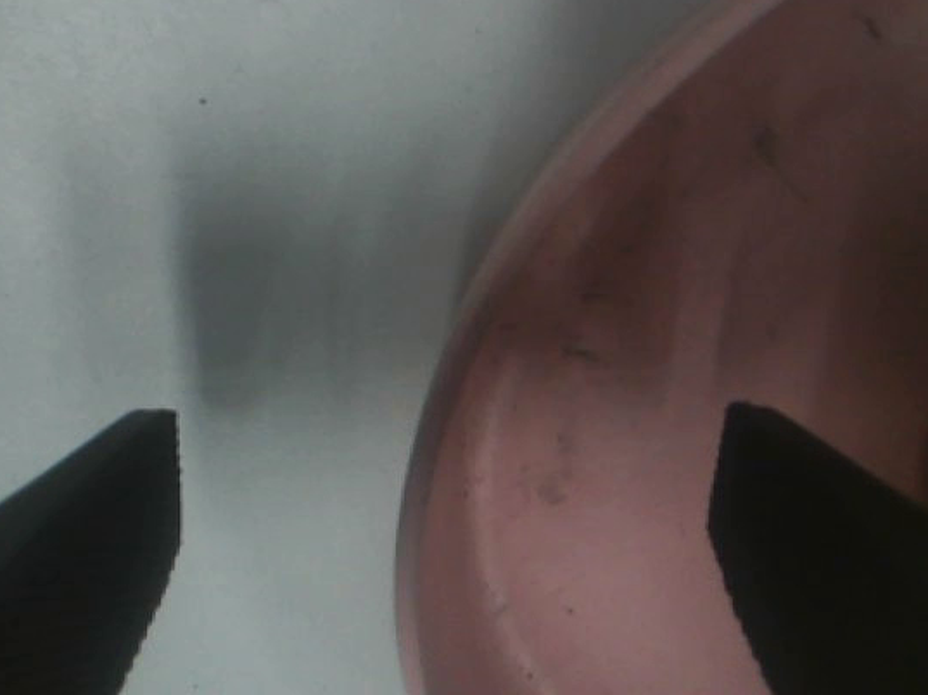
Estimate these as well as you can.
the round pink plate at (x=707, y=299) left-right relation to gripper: right
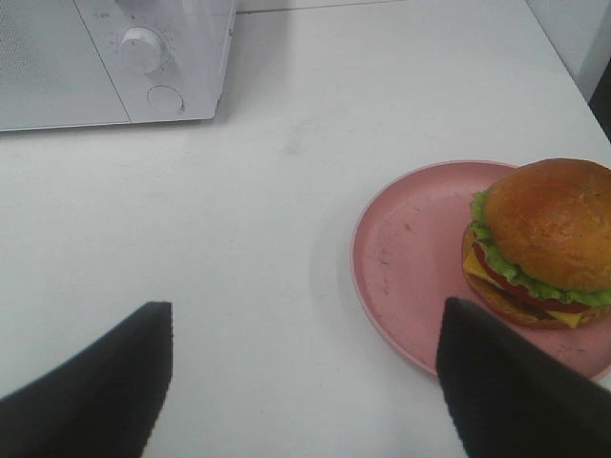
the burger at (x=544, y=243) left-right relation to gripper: right
